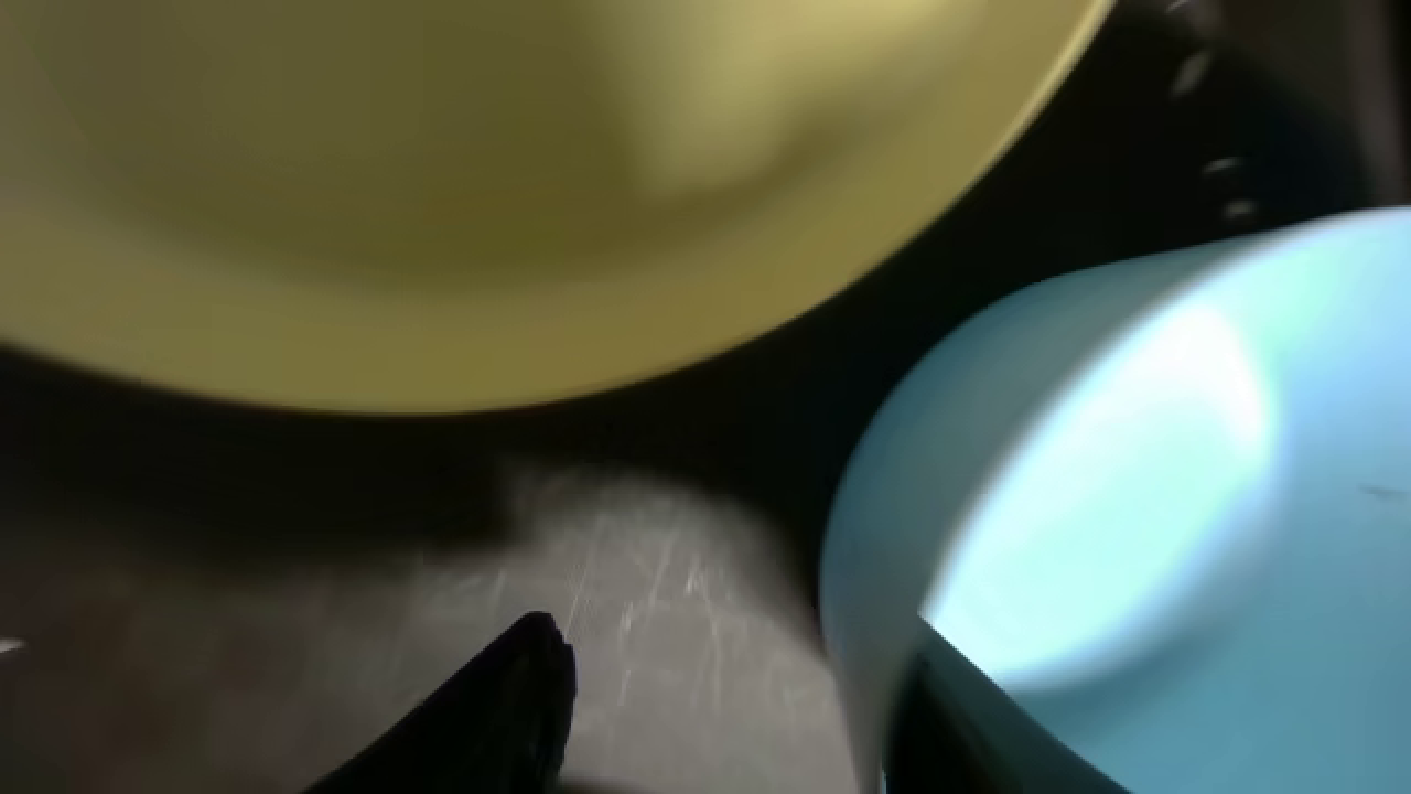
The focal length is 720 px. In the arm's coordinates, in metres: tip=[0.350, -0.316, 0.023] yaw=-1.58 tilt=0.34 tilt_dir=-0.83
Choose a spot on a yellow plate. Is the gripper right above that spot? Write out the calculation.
Yellow plate: pixel (369, 206)
Spot straight below the gripper: (668, 570)
Gap right in the image: about -0.040 m
Gap up in the image: about 0.058 m
Image right, in the arm's axes = (cos(yaw), sin(yaw)) = (cos(-1.58), sin(-1.58)) = (-0.009, -1.000)
Image up, in the arm's axes = (-sin(yaw), cos(yaw)) = (1.000, -0.009)
Move = gap right * image right + gap up * image up = -0.040 * (-0.009, -1.000) + 0.058 * (1.000, -0.009) = (0.058, 0.039) m
Goal = tip + move = (0.350, -0.316) + (0.058, 0.039) = (0.408, -0.277) m
Distance to move = sqrt(0.058^2 + 0.039^2) = 0.070 m
Lined up (within 0.02 m)? 0.070 >= 0.02, so no
